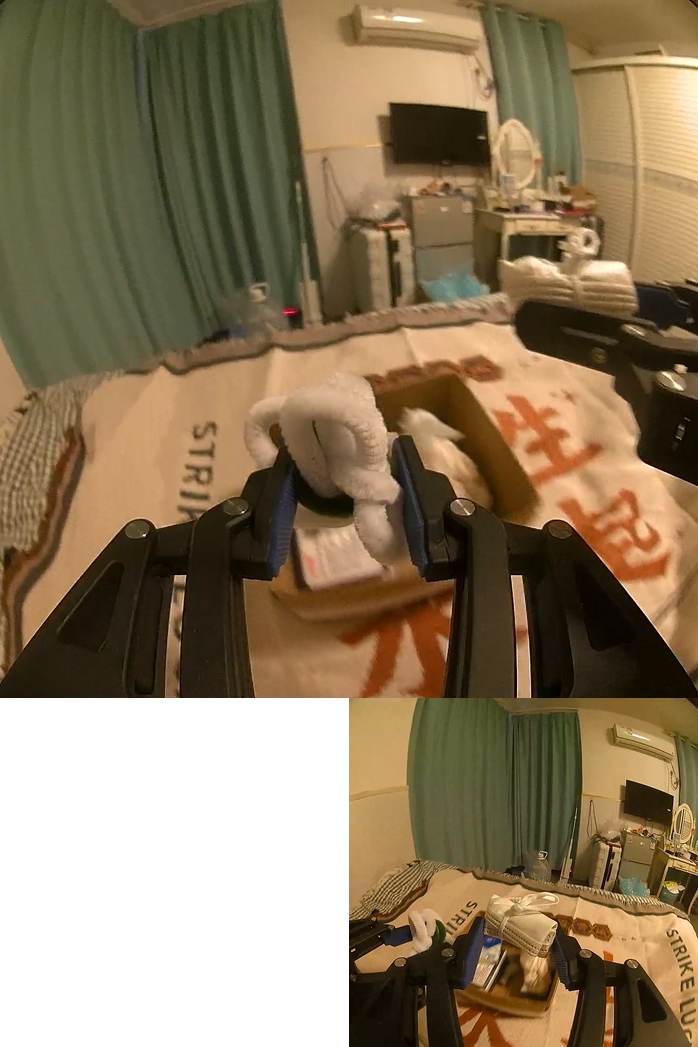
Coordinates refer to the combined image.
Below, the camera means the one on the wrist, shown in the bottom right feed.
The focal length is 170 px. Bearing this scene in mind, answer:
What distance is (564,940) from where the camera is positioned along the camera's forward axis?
0.091 m

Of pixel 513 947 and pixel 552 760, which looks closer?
pixel 513 947

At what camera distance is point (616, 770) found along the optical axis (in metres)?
1.514

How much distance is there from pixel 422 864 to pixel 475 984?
0.799 metres

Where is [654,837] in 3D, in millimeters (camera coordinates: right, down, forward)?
(1514, -419, 1449)

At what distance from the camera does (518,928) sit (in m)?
0.111

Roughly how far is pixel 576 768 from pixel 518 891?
1931mm

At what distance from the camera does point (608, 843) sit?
157.0 centimetres

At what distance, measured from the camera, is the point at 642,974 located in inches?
2.11

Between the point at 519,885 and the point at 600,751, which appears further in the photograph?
the point at 600,751

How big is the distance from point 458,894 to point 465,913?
10.6 centimetres

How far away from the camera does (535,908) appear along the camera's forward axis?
12.1 cm

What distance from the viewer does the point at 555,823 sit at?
2.112 metres

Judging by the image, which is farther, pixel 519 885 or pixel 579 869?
pixel 579 869

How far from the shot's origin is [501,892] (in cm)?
61.4

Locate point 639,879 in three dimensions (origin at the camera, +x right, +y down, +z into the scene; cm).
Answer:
(114.2, 5.6, 134.1)

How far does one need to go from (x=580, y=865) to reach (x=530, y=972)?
2.032 meters
